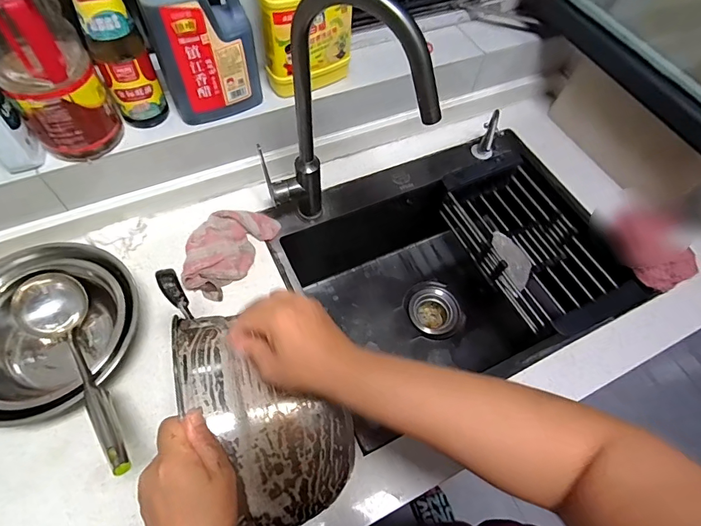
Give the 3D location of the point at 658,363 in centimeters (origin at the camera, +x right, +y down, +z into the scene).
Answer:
(94.0, 30.8, 127.7)

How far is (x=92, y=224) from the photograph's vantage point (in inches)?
27.22

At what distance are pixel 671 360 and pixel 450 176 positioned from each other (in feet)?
3.426

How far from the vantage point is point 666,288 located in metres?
0.689

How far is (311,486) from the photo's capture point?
37.9 centimetres

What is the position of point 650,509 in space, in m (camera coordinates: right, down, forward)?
(0.183, 0.150, 0.255)

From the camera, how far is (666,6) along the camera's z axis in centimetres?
80.4

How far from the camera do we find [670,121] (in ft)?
2.056

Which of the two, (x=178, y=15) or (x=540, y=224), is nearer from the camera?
(x=178, y=15)

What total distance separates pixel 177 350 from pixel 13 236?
485 mm

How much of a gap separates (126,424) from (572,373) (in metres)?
0.644

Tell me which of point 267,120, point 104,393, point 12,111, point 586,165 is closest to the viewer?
point 104,393

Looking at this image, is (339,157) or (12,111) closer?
(12,111)

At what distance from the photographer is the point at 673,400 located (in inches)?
47.79

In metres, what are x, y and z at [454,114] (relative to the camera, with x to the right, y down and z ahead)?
(0.223, -0.319, 0.899)

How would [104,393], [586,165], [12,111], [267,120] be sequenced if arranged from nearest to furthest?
[104,393] → [12,111] → [267,120] → [586,165]

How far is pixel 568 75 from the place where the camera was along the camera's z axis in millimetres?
877

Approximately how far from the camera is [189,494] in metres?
0.293

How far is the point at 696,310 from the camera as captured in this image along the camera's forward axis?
69.7 cm

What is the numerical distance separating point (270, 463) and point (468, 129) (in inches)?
29.98

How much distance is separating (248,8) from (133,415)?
2.010ft

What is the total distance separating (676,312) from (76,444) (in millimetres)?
915
